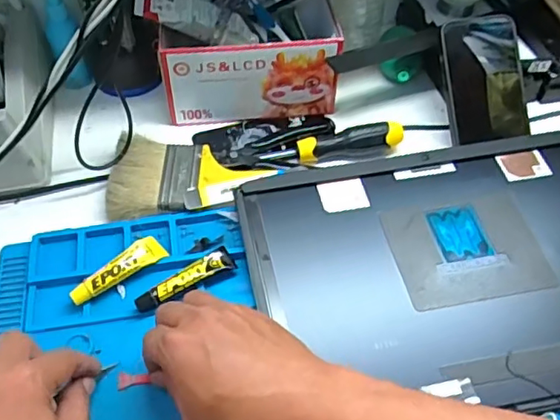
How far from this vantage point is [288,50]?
54.1 centimetres

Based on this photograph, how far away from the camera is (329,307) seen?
44.9cm

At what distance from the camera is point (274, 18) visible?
596mm

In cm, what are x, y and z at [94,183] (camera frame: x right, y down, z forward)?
(-18.2, -2.6, 54.4)

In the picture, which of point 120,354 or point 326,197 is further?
point 326,197

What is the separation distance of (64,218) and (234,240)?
16.6 centimetres

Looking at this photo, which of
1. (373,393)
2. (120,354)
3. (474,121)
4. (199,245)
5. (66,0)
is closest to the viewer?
(373,393)

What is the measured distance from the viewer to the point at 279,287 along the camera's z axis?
0.454 metres

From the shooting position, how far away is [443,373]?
0.419 meters

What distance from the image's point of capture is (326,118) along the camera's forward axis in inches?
24.11

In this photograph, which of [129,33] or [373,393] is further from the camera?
[129,33]

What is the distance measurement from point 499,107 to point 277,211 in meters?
0.454

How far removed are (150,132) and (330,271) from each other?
255mm

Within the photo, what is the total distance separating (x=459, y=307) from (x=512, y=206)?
121 mm

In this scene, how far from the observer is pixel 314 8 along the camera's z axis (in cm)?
63.0

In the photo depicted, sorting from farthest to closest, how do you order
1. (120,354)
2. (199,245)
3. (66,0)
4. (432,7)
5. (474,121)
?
1. (474,121)
2. (432,7)
3. (66,0)
4. (199,245)
5. (120,354)

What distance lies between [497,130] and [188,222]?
514 millimetres

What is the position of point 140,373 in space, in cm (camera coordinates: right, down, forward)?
(-10.4, 12.2, 41.5)

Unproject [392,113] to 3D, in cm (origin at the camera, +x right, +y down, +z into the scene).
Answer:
(11.7, -10.1, 59.5)

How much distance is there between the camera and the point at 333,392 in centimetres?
31.9

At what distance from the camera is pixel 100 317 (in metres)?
0.442

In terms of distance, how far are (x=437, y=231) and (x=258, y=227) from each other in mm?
154

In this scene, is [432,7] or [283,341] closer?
[283,341]
